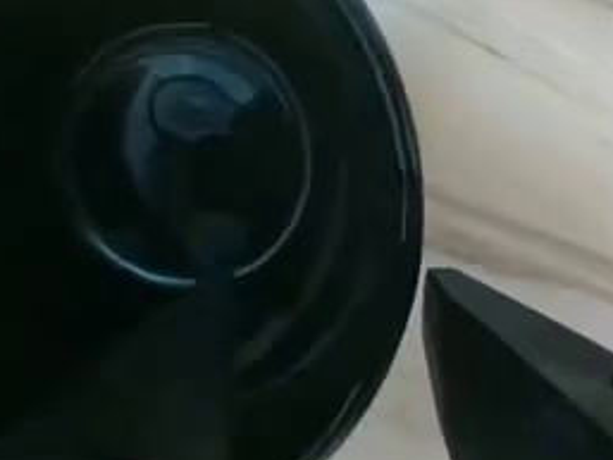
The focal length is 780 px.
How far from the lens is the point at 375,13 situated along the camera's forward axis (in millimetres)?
195

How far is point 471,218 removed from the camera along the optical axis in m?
0.203

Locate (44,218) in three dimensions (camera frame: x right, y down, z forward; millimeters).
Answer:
(-60, -3, 174)

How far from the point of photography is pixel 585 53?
193mm

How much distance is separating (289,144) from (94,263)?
0.054 meters

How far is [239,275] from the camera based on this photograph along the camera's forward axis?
0.189 metres

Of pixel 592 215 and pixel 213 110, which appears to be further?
pixel 592 215

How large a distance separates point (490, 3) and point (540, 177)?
0.046 metres

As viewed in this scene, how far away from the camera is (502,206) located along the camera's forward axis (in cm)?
20.2

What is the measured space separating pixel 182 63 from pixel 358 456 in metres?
0.116

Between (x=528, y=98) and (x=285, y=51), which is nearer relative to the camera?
(x=285, y=51)

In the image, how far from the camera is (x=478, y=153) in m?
0.200

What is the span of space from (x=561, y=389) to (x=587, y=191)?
0.454 ft

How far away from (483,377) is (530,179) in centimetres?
12.2

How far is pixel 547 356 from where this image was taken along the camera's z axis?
0.080m

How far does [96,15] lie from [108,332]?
70 millimetres

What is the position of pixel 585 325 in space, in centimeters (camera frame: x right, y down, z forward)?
(7.1, 2.4, 20.5)

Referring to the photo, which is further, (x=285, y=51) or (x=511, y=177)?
(x=511, y=177)

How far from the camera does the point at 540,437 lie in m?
0.076

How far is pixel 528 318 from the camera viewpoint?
9.1 cm

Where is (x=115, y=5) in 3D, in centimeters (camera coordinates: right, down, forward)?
(-4.0, -4.8, 15.9)
